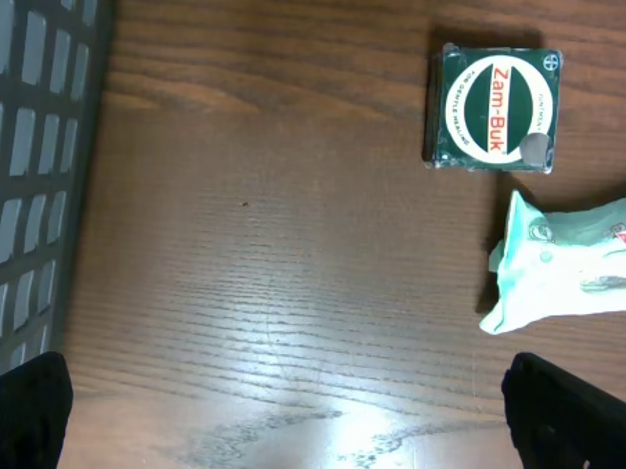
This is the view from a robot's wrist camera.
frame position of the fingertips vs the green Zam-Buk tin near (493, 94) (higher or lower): lower
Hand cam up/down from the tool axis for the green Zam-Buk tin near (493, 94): up
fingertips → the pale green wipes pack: 21.5 centimetres
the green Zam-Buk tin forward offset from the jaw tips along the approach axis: 16.7 centimetres
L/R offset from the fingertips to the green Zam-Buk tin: 11.0 centimetres to the right
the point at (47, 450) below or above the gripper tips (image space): below
